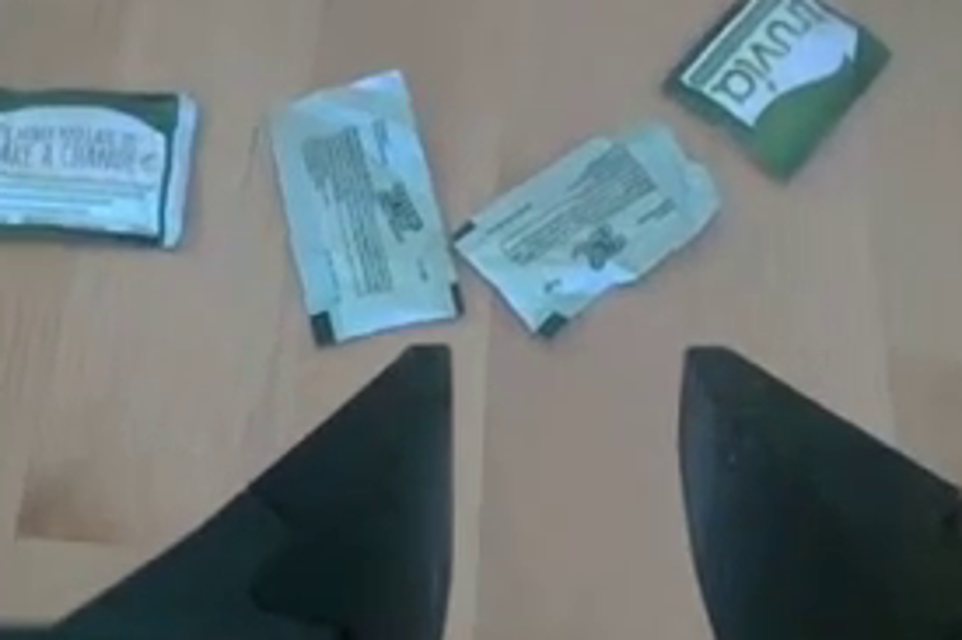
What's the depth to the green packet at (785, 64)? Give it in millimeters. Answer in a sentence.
From the viewpoint of this photo, the green packet at (785, 64) is 293 mm away.
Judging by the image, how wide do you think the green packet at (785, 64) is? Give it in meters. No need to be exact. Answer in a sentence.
The green packet at (785, 64) is approximately 0.04 m in width.
